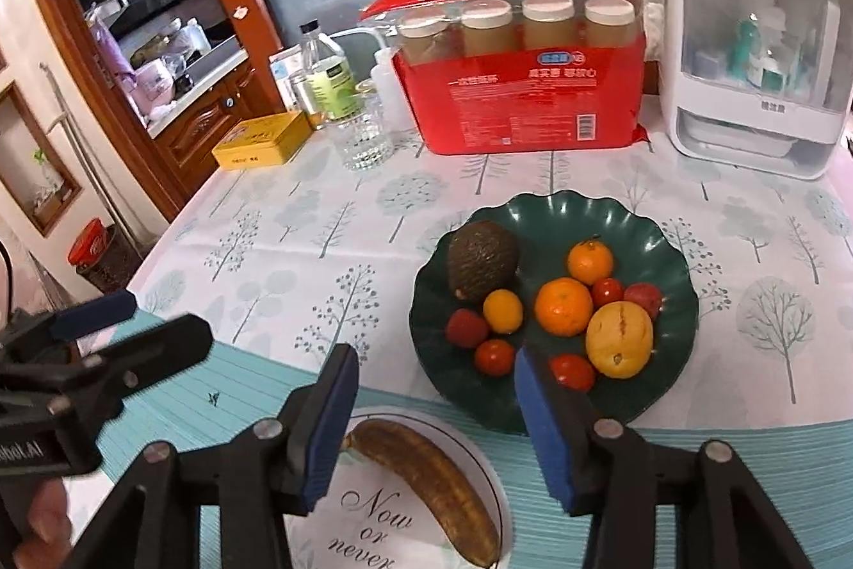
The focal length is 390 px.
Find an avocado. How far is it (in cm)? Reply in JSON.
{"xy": [483, 247], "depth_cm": 31.6}
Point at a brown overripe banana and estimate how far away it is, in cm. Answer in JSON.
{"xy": [390, 444], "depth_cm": 24.8}
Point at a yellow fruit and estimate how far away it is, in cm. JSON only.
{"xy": [618, 340], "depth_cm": 23.9}
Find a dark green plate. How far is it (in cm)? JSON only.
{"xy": [550, 224], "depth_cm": 37.2}
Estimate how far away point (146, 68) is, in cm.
109.4
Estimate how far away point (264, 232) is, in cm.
49.9
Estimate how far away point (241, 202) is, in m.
0.571
